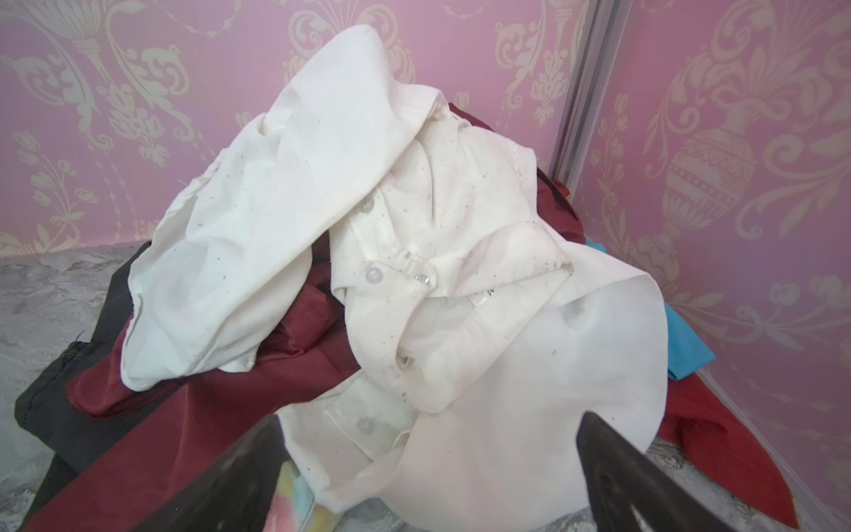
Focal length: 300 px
The forward distance from the fingertips along the tool axis to the cloth @ x=295, y=502 is 3.4 cm.
Relative to my fingers, the cloth @ x=295, y=502 is on my left.
Measured from the fingertips, the white shirt @ x=415, y=231 is 14.5 cm away.
